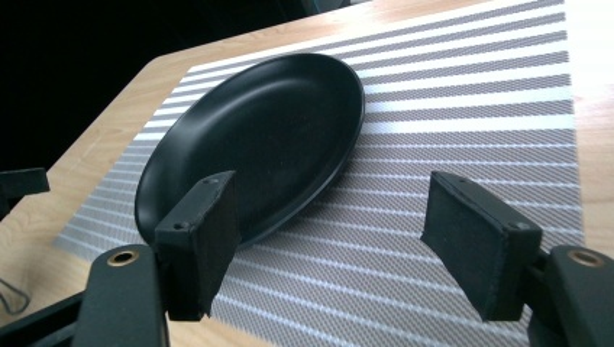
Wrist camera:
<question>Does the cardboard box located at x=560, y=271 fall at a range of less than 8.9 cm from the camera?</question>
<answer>Not in view</answer>
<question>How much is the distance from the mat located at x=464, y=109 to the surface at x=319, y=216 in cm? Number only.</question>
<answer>12.1</answer>
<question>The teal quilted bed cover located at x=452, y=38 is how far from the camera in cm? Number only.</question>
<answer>Not in frame</answer>
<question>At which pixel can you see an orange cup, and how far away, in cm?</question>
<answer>Not found</answer>
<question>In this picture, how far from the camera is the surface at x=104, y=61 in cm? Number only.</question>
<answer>114.5</answer>
